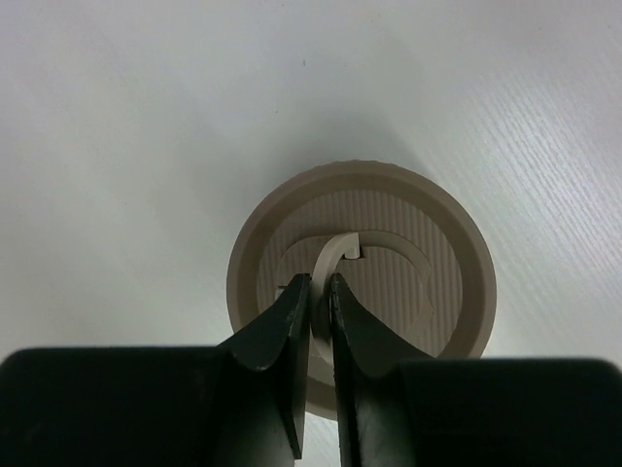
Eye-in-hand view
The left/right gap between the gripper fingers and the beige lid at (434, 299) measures 0.05 m right.
